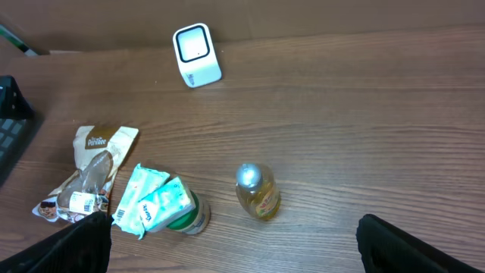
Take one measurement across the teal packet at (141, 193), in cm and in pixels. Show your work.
True span: about 12.2 cm
Edge pixels: (125, 231), (152, 169)
Span in the image = sqrt((152 - 125)^2 + (231 - 169)^2) = 68 px
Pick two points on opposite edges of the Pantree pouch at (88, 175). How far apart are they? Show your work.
True span: about 20.8 cm
Edge pixels: (64, 219), (116, 127)
Span in the image = sqrt((116 - 64)^2 + (219 - 127)^2) = 106 px
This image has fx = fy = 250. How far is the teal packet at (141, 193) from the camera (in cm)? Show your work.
Depth = focal length * true span / span in the image = 250 * 12.2 / 68 = 44.9 cm
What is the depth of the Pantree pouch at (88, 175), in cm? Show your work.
Depth = focal length * true span / span in the image = 250 * 20.8 / 106 = 49.1 cm
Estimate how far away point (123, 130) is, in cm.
55.7
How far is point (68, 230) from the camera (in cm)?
7.5
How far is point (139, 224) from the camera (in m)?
0.45
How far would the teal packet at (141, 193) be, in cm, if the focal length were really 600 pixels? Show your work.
Depth = focal length * true span / span in the image = 600 * 12.2 / 68 = 107.6 cm
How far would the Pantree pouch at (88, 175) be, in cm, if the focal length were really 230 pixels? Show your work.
Depth = focal length * true span / span in the image = 230 * 20.8 / 106 = 45.1 cm
